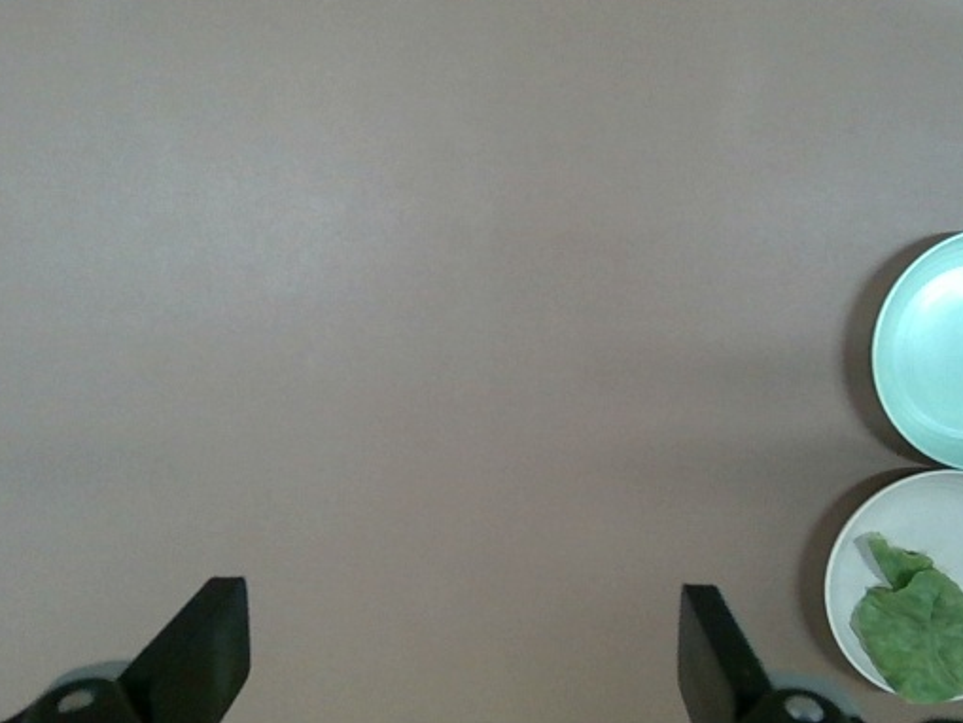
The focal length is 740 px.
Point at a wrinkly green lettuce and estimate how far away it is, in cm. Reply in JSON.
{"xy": [914, 623], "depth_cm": 59.9}
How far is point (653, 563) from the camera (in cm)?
62.0
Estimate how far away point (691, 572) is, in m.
0.621
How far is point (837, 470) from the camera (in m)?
0.616
